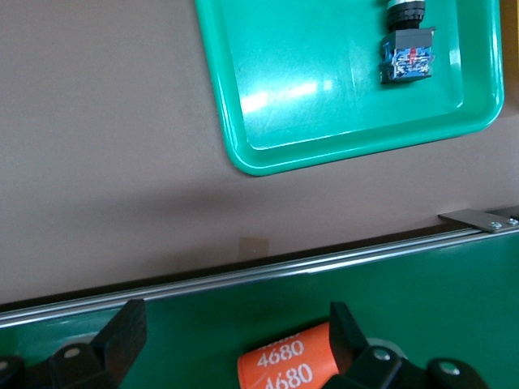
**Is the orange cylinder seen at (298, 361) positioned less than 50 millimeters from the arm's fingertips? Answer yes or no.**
No.

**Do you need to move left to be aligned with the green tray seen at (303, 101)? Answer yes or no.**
No.

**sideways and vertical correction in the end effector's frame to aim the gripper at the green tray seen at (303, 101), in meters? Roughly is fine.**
Right: 0.05 meters / up: 0.13 meters.

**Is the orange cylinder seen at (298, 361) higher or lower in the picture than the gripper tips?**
Lower.

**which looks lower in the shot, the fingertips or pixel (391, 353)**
Pixel (391, 353).

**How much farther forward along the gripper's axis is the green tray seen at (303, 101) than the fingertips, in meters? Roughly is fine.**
~0.14 meters.

